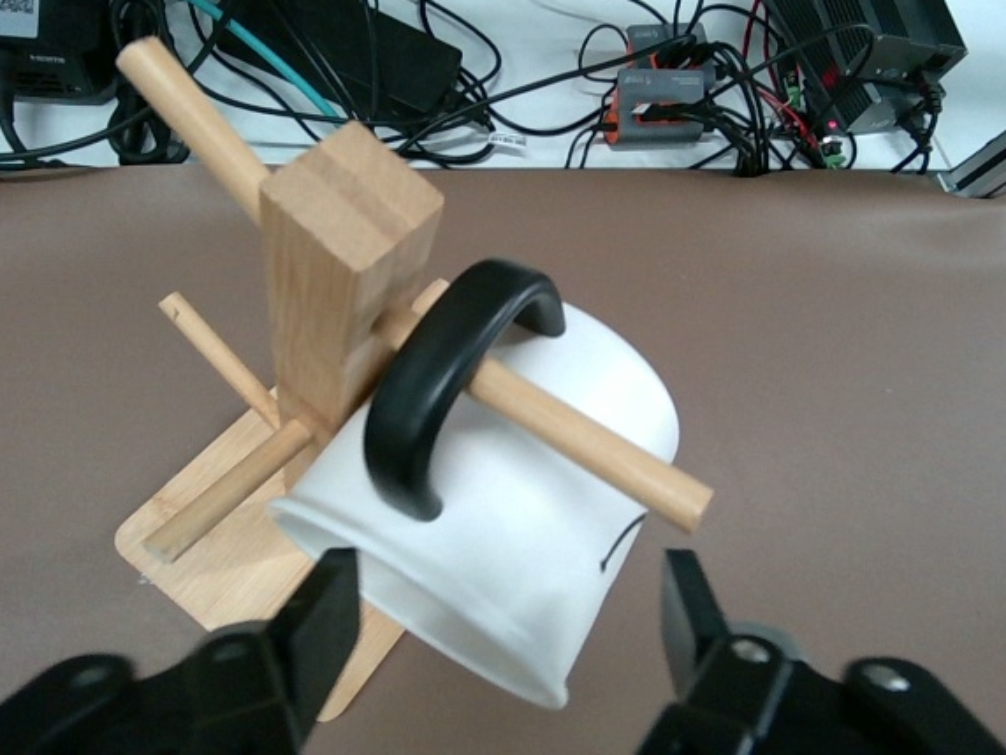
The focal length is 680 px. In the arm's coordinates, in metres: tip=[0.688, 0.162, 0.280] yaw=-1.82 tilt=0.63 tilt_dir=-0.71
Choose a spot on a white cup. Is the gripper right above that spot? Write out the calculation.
White cup: at (502, 579)
Going straight down, the gripper lands at: (509, 598)
Error right in the picture ≈ -0.003 m
Error up in the picture ≈ 0.003 m
Picture right, in the arm's axes = (cos(yaw), sin(yaw)) = (cos(-1.82), sin(-1.82)) = (-0.247, -0.969)
Picture up, in the arm's axes = (-sin(yaw), cos(yaw)) = (0.969, -0.247)
Move = error right × picture right + error up × picture up = -0.003 × (-0.247, -0.969) + 0.003 × (0.969, -0.247) = (0.004, 0.002) m
New position = tip + move = (0.688, 0.162) + (0.004, 0.002) = (0.692, 0.164) m
Length of the move = √(0.004² + 0.002²) = 0.004 m
Lined up (within 0.02 m)? 0.004 < 0.02, so yes
